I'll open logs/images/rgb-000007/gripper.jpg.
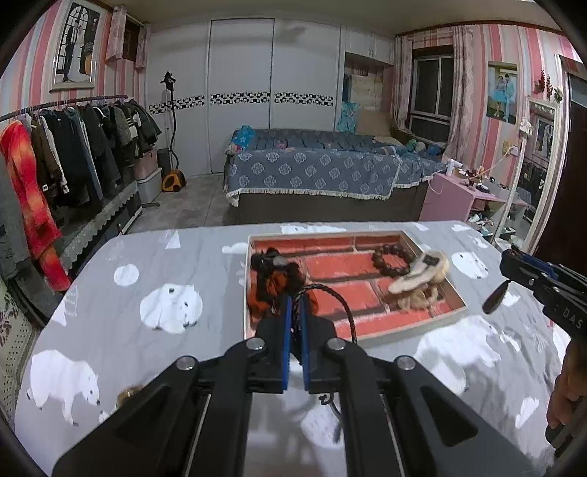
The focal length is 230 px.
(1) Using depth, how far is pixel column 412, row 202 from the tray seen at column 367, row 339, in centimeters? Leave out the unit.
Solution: 189.7
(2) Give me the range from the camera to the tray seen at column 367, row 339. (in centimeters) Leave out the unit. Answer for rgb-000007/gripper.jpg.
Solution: 24.2
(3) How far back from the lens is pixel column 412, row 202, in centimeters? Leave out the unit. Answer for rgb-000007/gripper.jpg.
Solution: 180.4
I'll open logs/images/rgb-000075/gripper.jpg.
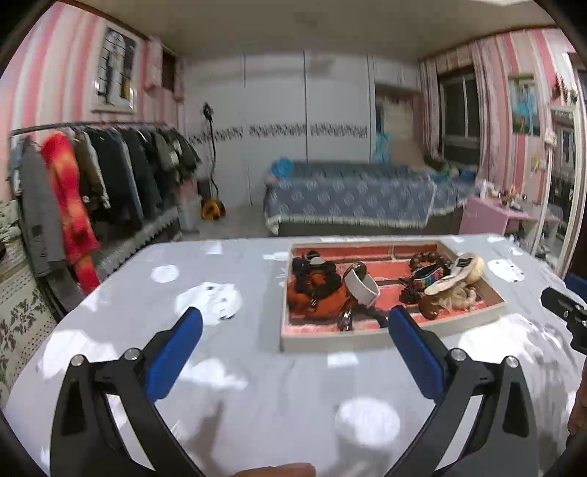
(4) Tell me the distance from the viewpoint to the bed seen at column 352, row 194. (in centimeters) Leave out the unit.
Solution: 150.1
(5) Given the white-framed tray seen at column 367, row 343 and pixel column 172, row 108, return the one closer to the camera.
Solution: white-framed tray seen at column 367, row 343
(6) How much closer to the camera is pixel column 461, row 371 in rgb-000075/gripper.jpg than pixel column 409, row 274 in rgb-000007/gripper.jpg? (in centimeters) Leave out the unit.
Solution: 28.4
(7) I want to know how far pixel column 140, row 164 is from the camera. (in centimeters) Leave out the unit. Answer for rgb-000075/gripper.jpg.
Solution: 136.7
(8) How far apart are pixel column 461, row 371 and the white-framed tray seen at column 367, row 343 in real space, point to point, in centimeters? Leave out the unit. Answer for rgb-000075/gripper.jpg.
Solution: 19.6
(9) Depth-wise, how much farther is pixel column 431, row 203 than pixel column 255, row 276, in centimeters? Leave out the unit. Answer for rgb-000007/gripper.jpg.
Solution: 135.1
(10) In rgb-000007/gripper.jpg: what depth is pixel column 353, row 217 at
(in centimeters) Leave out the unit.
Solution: 174.6
